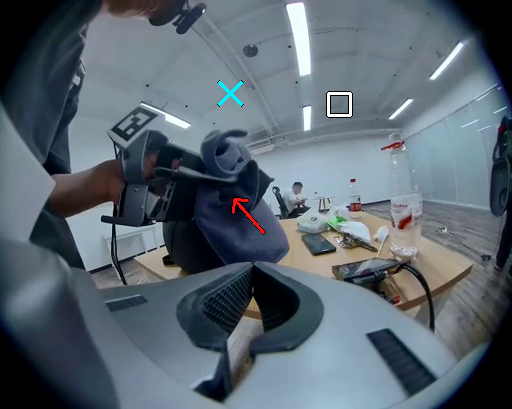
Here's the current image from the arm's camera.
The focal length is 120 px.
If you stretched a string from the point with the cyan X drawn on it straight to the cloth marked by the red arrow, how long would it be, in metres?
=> 3.39 meters.
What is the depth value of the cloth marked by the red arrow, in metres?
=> 0.16 meters.
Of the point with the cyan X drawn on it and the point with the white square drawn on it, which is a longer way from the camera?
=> The point with the white square drawn on it.
